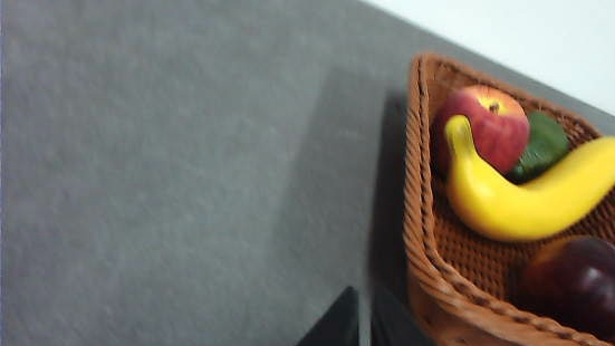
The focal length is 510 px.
Operator: Which side would I find the banana at (x=505, y=211) on relative to my fingers, left or right?
Robot: right
Operator: How much reach is still needed along the approach axis to get level with the red apple at (x=497, y=117)? [meters] Leave out the unit.
Robot: 0.240
Operator: Give the distance from the end effector fingertips to the green fruit at (x=547, y=147). [meters] Leave out the unit.
Robot: 0.315
Operator: How far ahead of your fingertips is the banana at (x=505, y=211), counting only the way the gripper faces? [meters] Leave out the unit.
Robot: 0.184
Operator: left/right distance from the fingertips to the red apple at (x=497, y=117)
[meters] Leave out the unit. Count right as positive.
Robot: +0.090
